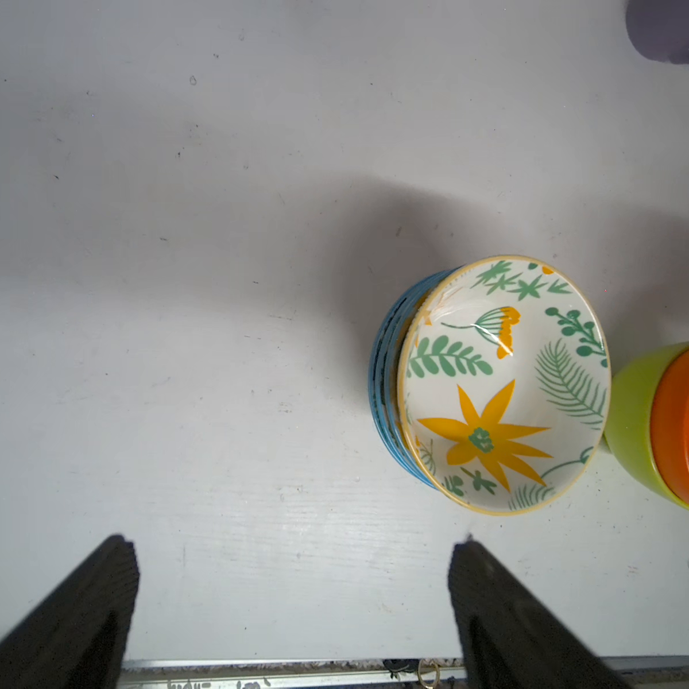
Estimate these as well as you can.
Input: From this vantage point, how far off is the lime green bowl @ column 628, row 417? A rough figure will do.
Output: about 11 inches
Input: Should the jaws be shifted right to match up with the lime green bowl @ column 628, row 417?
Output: yes
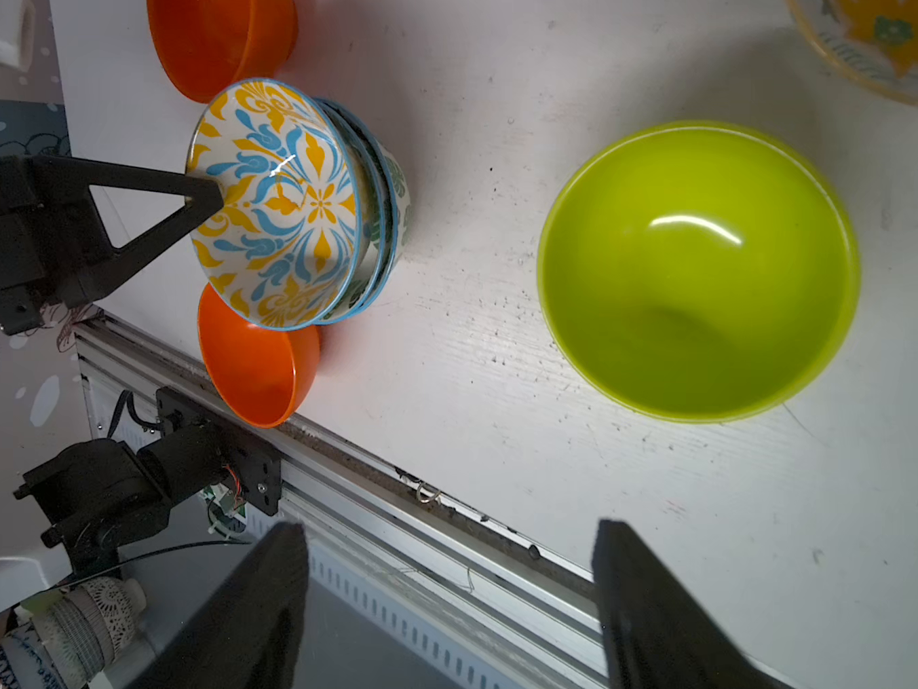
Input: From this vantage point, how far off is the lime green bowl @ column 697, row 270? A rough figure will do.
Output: about 8 inches
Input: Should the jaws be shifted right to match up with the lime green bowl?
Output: yes
